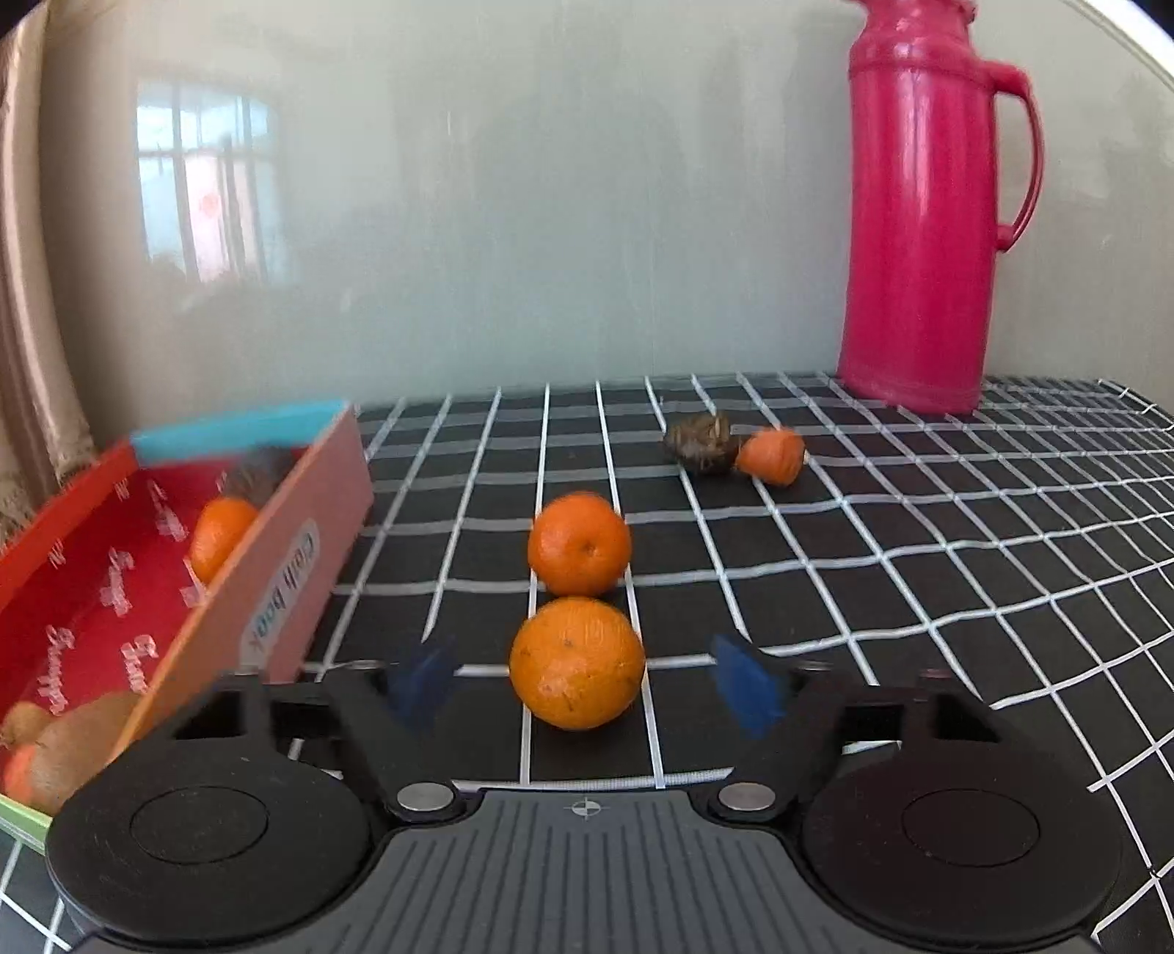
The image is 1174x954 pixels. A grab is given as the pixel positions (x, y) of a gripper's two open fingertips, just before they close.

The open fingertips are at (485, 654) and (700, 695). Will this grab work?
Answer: Yes

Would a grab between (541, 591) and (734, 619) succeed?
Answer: No

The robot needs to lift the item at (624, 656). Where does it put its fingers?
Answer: [[476, 704], [682, 677]]

